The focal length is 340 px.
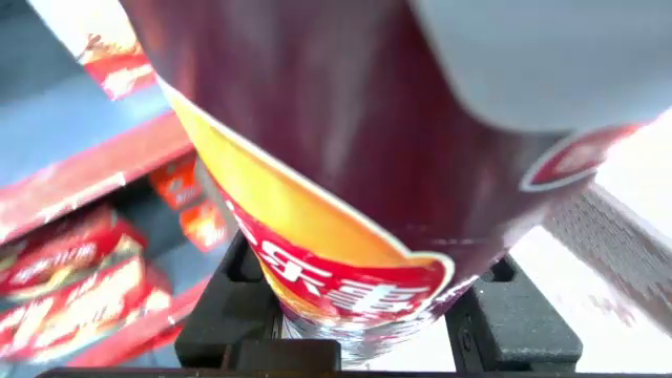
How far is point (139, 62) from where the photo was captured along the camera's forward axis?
0.380m

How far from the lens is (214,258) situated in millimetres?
773
